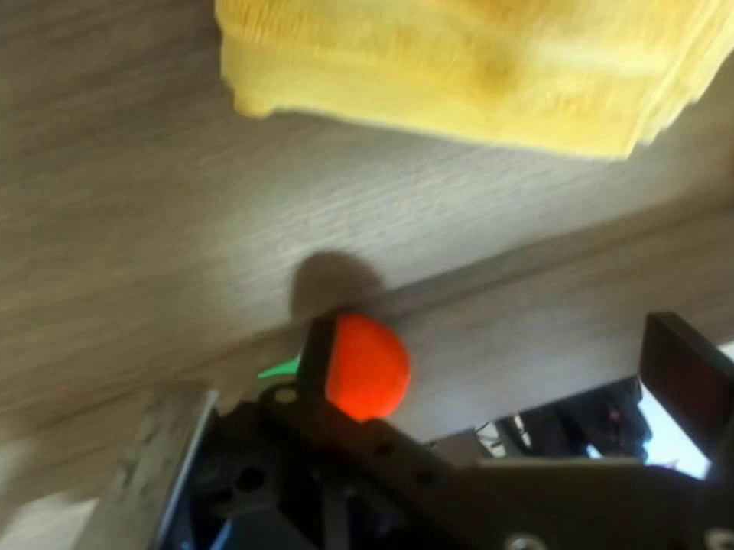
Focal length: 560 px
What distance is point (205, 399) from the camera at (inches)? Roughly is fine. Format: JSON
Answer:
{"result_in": 5}
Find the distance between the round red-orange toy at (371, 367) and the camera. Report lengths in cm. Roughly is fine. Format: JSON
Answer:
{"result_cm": 26}
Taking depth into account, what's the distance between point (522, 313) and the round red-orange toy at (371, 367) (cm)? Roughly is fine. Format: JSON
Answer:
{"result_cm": 9}
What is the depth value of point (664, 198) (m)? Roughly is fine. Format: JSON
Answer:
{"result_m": 0.25}
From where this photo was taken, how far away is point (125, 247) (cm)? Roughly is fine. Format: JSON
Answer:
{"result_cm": 22}
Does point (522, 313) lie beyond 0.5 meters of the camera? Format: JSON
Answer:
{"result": false}
